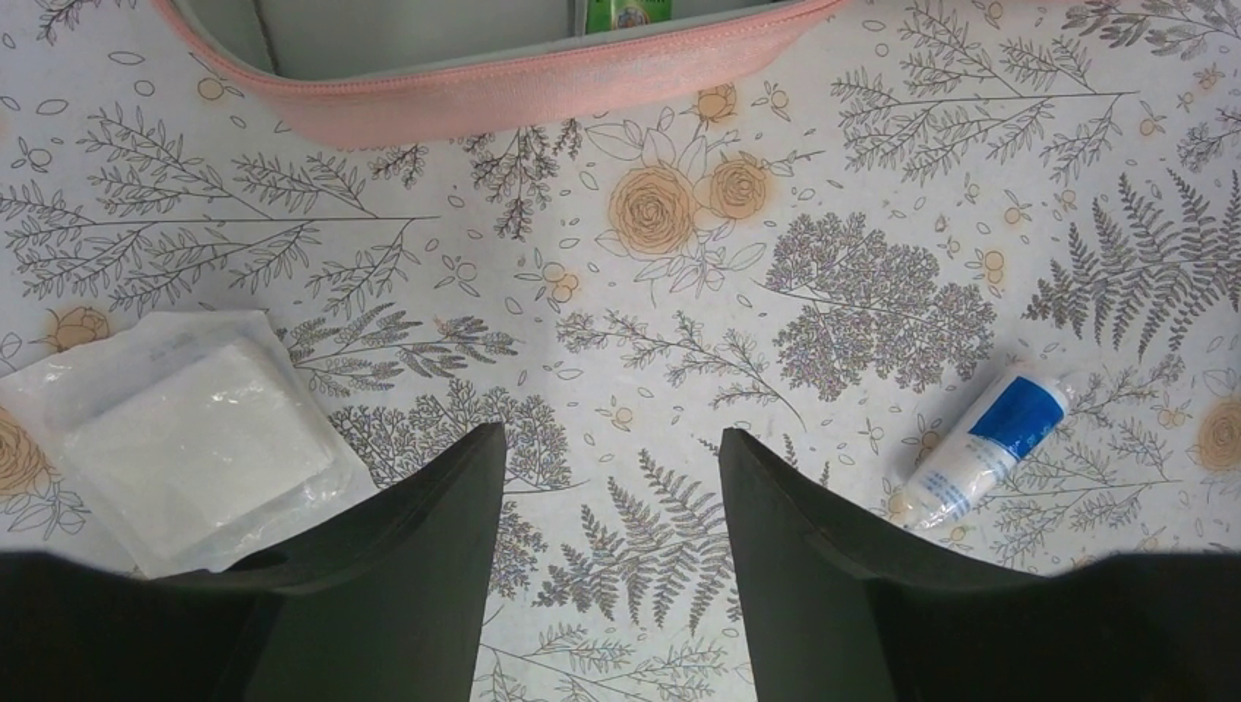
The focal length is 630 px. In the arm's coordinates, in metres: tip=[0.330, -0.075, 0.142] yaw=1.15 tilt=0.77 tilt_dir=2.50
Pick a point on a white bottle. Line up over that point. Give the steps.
White bottle: at (1019, 410)
Where the gripper would land: (554, 362)
Gap right in the image: about 0.219 m
Gap up in the image: about -0.024 m
Image right, in the arm's axes = (cos(yaw), sin(yaw)) = (cos(1.15), sin(1.15)) = (0.408, 0.913)
Image up, in the arm's axes = (-sin(yaw), cos(yaw)) = (-0.913, 0.408)
Move = gap right * image right + gap up * image up = 0.219 * (0.408, 0.913) + (-0.024) * (-0.913, 0.408) = (0.111, 0.190) m
Target = tip + move = (0.330, -0.075) + (0.111, 0.190) = (0.441, 0.115) m
Distance to move = sqrt(0.111^2 + 0.190^2) = 0.220 m
Lined up already (within 0.02 m)? 0.220 >= 0.02, so no
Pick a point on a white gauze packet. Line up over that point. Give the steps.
White gauze packet: at (170, 416)
Where the gripper would land: (554, 362)
Gap right in the image: about -0.148 m
Gap up in the image: about -0.016 m
Image right, in the arm's axes = (cos(yaw), sin(yaw)) = (cos(1.15), sin(1.15)) = (0.408, 0.913)
Image up, in the arm's axes = (-sin(yaw), cos(yaw)) = (-0.913, 0.408)
Move = gap right * image right + gap up * image up = -0.148 * (0.408, 0.913) + (-0.016) * (-0.913, 0.408) = (-0.046, -0.142) m
Target = tip + move = (0.330, -0.075) + (-0.046, -0.142) = (0.284, -0.217) m
Distance to move = sqrt((-0.046)^2 + (-0.142)^2) = 0.149 m
Lined up already (within 0.02 m)? 0.149 >= 0.02, so no
